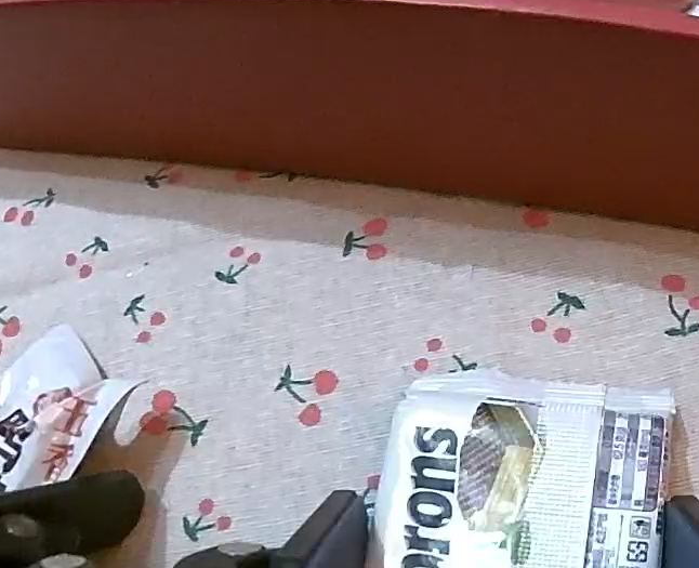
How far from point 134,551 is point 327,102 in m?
0.116

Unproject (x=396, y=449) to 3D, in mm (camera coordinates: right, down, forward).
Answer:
(8, 30, 143)

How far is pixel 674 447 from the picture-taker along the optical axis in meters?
0.163

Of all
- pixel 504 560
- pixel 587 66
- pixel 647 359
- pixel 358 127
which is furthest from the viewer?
pixel 358 127

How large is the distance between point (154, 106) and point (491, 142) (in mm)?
94

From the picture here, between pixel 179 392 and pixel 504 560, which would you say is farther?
pixel 179 392

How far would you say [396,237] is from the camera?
20.6cm

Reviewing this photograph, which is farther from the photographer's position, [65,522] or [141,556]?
[141,556]

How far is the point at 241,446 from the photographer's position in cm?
18.7

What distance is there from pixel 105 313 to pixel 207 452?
2.10 inches

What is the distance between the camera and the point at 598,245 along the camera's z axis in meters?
0.192

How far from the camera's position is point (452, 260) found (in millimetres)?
199

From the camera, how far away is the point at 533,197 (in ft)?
0.647

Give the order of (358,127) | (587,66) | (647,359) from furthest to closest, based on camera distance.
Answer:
(358,127) → (647,359) → (587,66)

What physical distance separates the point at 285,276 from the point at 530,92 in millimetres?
80

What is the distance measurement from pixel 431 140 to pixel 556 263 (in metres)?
0.043

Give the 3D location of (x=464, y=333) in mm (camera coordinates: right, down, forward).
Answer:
(27, 12, 189)

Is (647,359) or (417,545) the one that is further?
(647,359)

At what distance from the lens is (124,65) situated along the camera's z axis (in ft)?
0.658

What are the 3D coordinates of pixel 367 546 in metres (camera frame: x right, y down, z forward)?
(0.002, 0.046, 0.136)

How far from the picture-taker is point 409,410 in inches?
5.74

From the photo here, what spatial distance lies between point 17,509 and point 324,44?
0.115m

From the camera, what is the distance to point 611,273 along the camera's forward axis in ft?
0.615
